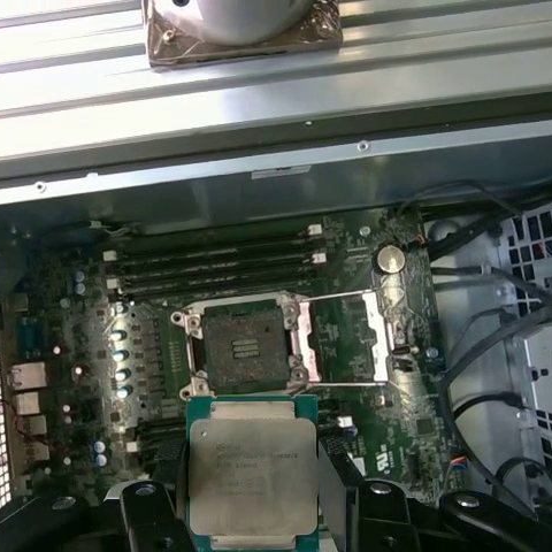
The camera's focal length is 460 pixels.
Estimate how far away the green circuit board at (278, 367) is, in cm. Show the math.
Real span ≈ 28.8 cm
Edges: (39, 392), (442, 351)
Apparent span = √((442 − 39)² + (392 − 351)²) = 405 px
Distance from the camera = focal length × real span ÷ apparent span = 460 × 28.8 ÷ 405 = 32.7 cm
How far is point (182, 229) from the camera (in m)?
0.34
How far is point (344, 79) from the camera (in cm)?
36.8
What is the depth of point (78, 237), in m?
0.32
